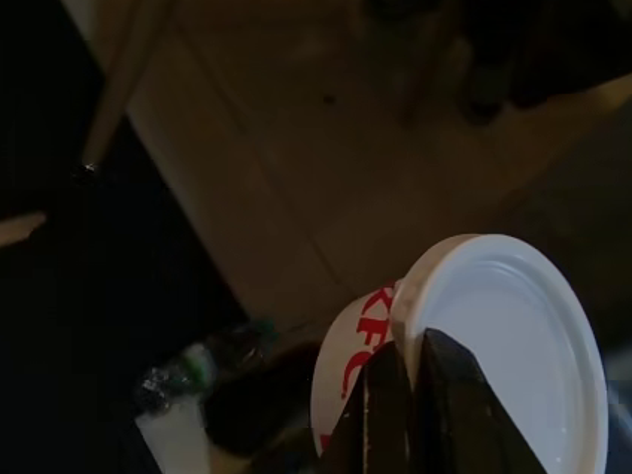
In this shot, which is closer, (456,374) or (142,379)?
(456,374)

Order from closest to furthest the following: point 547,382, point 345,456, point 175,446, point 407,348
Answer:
point 345,456 → point 407,348 → point 547,382 → point 175,446

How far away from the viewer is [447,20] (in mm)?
1081

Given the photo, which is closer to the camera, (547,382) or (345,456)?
(345,456)

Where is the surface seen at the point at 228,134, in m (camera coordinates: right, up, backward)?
(-0.148, 0.174, -1.054)

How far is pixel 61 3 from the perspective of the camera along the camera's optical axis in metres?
1.027

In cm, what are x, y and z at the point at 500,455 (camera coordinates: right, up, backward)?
(2.4, -2.8, -7.6)

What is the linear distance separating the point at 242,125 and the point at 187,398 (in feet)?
1.629

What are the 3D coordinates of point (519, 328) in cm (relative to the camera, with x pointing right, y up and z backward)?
(5.0, -2.3, -14.4)

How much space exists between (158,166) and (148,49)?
224 mm

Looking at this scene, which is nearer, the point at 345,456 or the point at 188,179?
the point at 345,456

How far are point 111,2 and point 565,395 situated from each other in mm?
1109

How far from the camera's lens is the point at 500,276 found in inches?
5.51

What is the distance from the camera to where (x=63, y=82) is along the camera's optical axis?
958 mm

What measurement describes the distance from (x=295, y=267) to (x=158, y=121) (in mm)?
325

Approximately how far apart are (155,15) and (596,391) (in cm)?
71.5

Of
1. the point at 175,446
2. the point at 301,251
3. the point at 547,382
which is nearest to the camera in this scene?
the point at 547,382

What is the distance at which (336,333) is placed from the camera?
5.69 inches

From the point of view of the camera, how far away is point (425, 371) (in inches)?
3.75

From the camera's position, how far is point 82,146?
3.025ft

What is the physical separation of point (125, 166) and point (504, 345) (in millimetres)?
873

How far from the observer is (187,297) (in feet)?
2.901

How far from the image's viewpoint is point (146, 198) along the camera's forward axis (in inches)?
36.55
